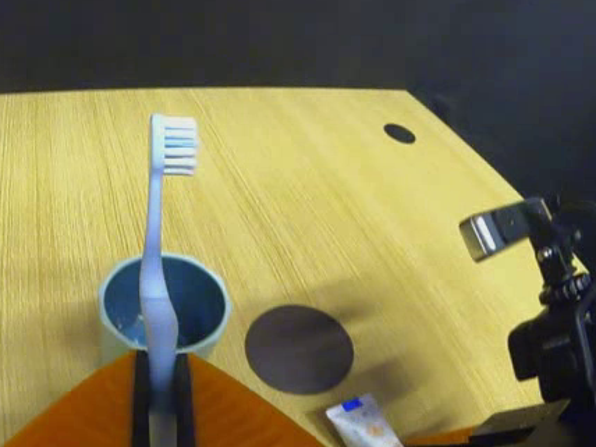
> camera to point <248, 417> distance pls
Give it in centimeters. No need to be exact. Reply in plain English.
Looks like 11 cm.
> Verify: point <18, 103> has smaller depth from the camera than point <71, 191>.
No.
> Depth of point <35, 206> from the viewer in centimeters? No need to be exact. Reply in plain English.
That's 38 cm.
> what depth is point <421, 280> at
Give it in centimeters. No need to be exact. Reply in plain English.
Somewhere near 48 cm.
> How far does point <141, 169> lie from the point of view of this shot in centimeters? No need to be exact. Reply in plain English.
It's roughly 47 cm from the lens.
> Along the viewing direction, how far away is point <366, 216> in centimeters? No need to be exact. Reply in plain English.
Point <366, 216> sits about 52 cm away.
> How long would a straight line from point <18, 103> to point <71, 191> be in centimeters? No need to be exact. Reply in plain English.
Around 20 cm, point to point.
